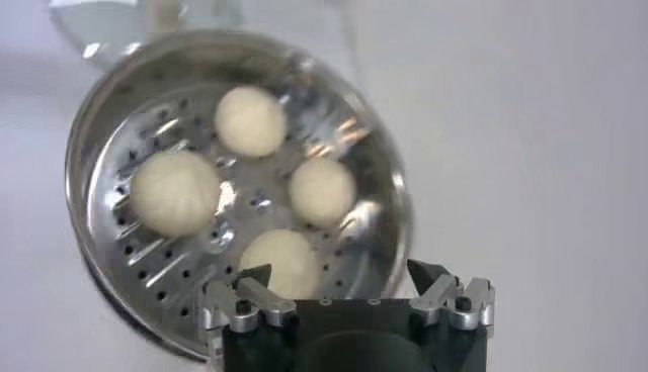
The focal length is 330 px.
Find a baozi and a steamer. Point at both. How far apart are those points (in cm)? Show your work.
Baozi: pixel (250, 120), depth ≈ 33.2 cm
Steamer: pixel (74, 181), depth ≈ 21.3 cm
Difference in the image plane ≈ 10.8 cm
Depth difference = 33.2 - 21.3 = 11.9 cm
Distance = sqrt(difference in the image plane^2 + depth difference^2) = sqrt(10.8^2 + 11.9^2) = 16.1 cm
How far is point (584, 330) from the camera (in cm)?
41.3
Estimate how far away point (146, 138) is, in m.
0.315
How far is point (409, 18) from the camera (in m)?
0.613
